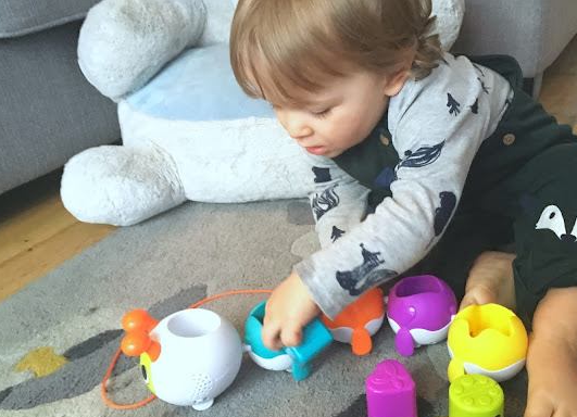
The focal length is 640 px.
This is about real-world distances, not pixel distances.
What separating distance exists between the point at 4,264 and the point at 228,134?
40 centimetres

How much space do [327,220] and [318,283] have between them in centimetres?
25

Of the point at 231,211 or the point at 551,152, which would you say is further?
the point at 231,211

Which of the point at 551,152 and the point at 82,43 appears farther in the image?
the point at 82,43

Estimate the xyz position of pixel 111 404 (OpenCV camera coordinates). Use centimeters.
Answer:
(-18, 20, 66)

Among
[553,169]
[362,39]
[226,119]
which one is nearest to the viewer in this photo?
[362,39]

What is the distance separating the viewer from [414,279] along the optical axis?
0.69 m

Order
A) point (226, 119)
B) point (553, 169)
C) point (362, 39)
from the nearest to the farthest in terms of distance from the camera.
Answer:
point (362, 39)
point (553, 169)
point (226, 119)

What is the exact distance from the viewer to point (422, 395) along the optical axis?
0.60 meters

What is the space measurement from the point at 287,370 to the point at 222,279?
21 cm

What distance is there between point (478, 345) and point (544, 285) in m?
0.12

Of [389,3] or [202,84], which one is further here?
[202,84]

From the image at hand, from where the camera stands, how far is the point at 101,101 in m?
1.24

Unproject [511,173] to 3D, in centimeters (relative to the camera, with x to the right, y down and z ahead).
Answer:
(27, -4, 76)

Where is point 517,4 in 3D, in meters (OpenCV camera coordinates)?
(0.42, -0.38, 1.16)

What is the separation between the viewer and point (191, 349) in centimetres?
59

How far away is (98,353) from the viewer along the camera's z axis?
2.42ft

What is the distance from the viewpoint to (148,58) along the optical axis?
1082 mm

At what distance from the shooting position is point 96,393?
0.68 m

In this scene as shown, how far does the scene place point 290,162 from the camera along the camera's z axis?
1.01 meters

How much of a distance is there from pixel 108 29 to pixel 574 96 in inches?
37.4

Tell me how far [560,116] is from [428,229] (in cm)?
76

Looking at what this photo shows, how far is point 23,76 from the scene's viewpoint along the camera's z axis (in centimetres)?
111
